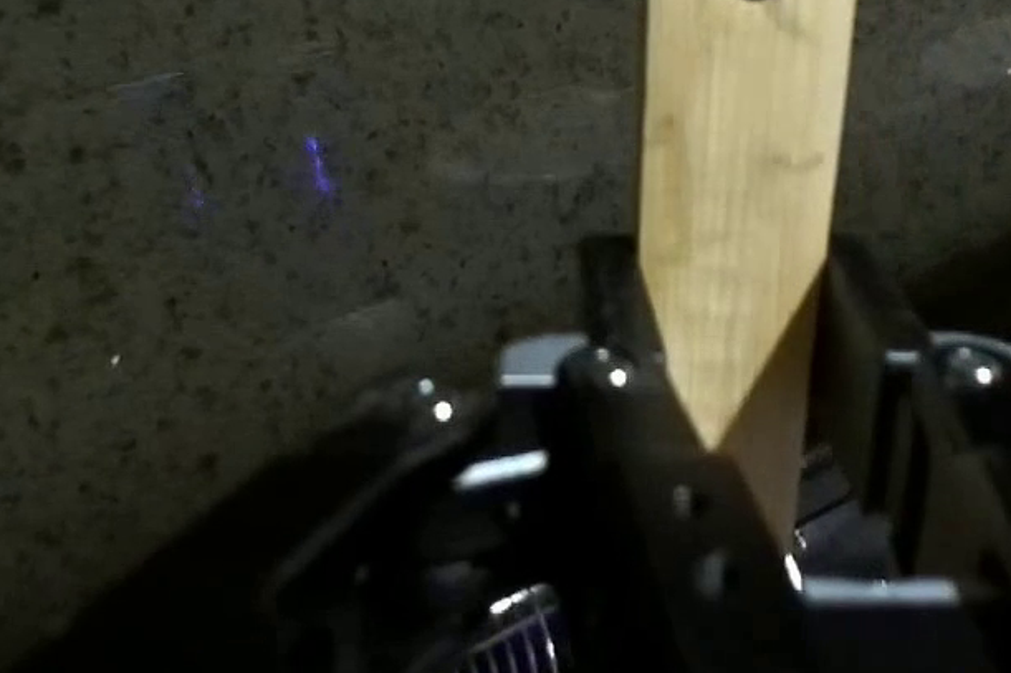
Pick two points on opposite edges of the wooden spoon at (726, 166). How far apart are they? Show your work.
True span: about 2.5 cm
Edge pixels: (640, 157), (836, 179)
Apparent span = sqrt((836 - 640)^2 + (179 - 157)^2) = 197 px
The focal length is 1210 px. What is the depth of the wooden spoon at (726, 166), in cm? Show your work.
Distance from the camera = focal length * true span / apparent span = 1210 * 2.5 / 197 = 15.4 cm
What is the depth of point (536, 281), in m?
0.441
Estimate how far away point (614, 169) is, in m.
0.445
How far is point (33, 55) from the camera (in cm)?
34.2
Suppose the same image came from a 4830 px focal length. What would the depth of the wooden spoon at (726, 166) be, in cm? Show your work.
Distance from the camera = focal length * true span / apparent span = 4830 * 2.5 / 197 = 61.3 cm
